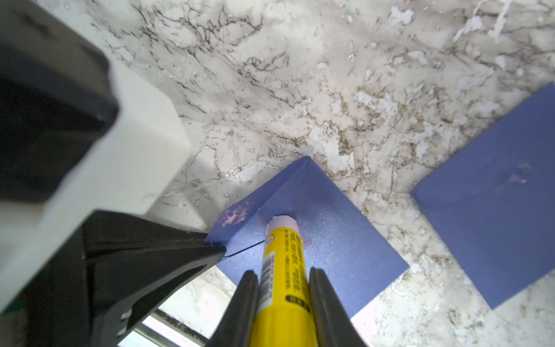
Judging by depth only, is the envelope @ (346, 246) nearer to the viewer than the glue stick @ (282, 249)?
Nope
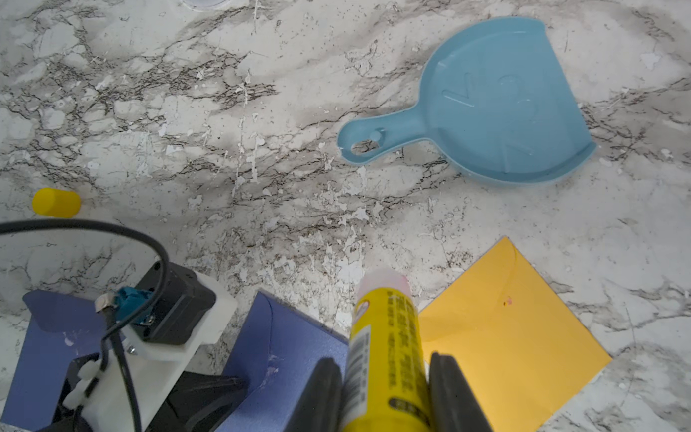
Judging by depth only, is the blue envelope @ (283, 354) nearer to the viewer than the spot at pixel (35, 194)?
Yep
